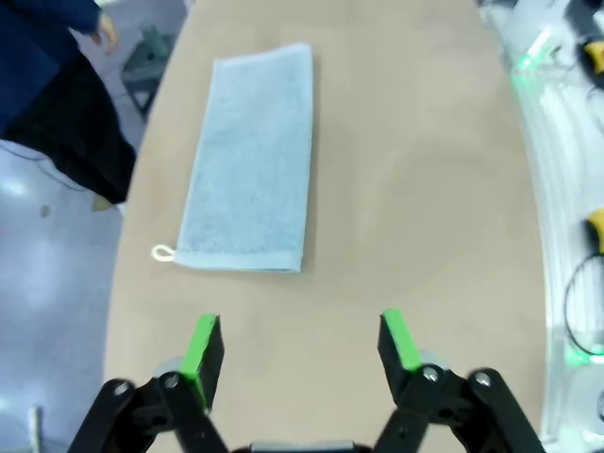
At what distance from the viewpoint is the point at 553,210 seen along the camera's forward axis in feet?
1.751

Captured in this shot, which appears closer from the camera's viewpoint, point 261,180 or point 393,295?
point 393,295

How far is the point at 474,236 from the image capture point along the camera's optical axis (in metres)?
0.400

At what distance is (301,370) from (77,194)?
5.645 ft

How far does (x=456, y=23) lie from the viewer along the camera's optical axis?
50.5cm

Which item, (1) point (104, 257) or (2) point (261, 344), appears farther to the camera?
(1) point (104, 257)

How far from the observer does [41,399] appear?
126.4 centimetres

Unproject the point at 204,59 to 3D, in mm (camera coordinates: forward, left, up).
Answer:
(536, 169, 306)

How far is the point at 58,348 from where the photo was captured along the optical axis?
1.333 m

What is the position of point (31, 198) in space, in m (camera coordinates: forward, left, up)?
(1.619, 1.628, 0.210)

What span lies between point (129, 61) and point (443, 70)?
1.302m

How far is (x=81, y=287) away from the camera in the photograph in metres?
1.408

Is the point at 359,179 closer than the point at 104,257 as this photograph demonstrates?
Yes

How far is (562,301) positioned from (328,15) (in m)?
0.671

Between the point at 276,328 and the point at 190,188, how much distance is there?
0.227 metres

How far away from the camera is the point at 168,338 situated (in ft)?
1.332

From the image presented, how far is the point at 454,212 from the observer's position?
0.412 metres

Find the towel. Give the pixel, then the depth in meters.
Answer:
[254,161], 0.461 meters
